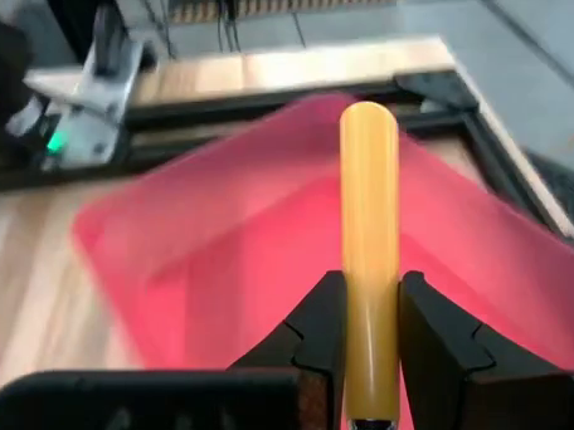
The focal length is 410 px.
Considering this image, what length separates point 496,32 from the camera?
212.2 centimetres

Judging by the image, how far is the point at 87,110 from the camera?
0.35m

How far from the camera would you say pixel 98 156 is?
320 millimetres

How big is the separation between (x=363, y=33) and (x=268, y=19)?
1.771 ft

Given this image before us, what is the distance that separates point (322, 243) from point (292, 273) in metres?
0.03

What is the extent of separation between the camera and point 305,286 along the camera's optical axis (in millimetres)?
265

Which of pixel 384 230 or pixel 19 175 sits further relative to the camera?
pixel 19 175

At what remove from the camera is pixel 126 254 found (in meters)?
0.25

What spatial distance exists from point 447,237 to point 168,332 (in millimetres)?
182

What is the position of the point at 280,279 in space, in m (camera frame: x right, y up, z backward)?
(-0.004, -0.043, -0.270)

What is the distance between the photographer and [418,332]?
7.6cm

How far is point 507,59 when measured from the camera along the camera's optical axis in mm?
1940

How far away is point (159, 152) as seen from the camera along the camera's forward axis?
1.064 feet

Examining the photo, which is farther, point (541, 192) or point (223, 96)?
point (223, 96)

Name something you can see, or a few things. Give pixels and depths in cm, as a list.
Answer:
- orange-handled spoon (366, 231): 10.3 cm

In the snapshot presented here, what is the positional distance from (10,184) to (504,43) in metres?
2.37

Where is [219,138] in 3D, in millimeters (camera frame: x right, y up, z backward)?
(-53, 61, -336)
